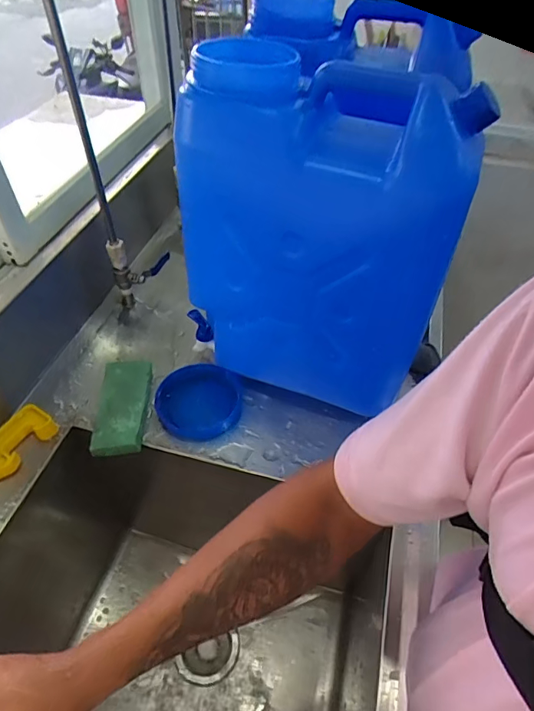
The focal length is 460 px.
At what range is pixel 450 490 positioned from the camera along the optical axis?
0.897ft

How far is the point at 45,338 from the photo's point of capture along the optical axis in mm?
692

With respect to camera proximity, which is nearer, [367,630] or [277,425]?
[277,425]

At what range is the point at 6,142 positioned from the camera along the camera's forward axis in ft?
3.404

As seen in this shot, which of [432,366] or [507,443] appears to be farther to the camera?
[432,366]

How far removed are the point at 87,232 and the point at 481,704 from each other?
2.362 ft

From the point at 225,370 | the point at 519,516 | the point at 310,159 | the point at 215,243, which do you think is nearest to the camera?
the point at 519,516

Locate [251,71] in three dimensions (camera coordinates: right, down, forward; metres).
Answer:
(-0.016, -0.281, 0.449)

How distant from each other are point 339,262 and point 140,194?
0.616m

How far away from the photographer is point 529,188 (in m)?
0.951

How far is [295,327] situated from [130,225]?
1.839 ft

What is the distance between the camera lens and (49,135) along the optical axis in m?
0.943

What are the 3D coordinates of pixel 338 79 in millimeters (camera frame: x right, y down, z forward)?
(71, -275, 453)

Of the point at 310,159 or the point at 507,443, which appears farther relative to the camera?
the point at 310,159

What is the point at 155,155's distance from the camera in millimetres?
893

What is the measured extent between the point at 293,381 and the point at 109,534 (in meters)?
0.544

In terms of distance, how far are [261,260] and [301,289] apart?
5.8 cm

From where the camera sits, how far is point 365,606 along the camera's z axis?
83.8 cm

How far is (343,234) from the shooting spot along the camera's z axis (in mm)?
470

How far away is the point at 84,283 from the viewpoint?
2.435 feet

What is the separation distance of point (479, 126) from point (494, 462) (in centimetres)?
34.0

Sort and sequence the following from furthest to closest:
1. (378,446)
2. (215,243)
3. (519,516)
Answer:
(215,243)
(378,446)
(519,516)

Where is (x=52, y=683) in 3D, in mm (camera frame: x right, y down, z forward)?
(-140, 215, 298)
